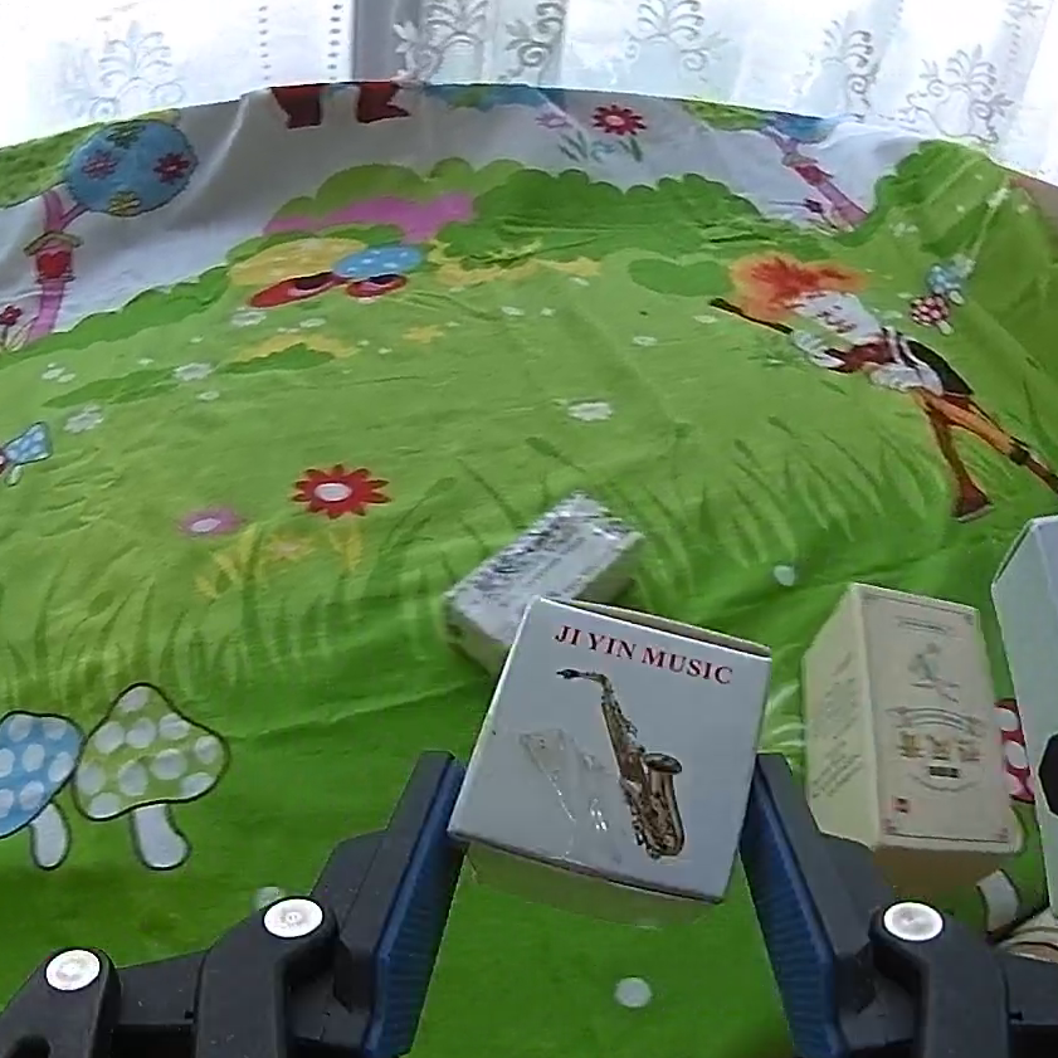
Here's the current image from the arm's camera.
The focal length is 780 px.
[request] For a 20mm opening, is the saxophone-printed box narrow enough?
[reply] No.
